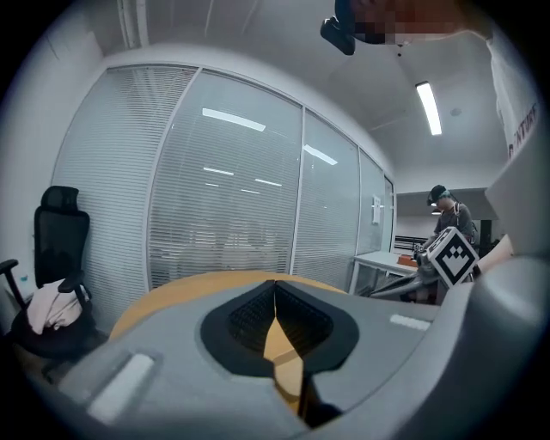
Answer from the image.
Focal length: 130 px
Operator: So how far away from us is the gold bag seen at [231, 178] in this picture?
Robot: I don't see the gold bag anywhere in the frame.
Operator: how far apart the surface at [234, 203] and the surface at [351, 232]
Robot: Approx. 59.7 in
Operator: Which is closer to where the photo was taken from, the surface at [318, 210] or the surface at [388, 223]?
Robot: The surface at [318, 210]
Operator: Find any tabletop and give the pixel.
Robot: [206, 283]
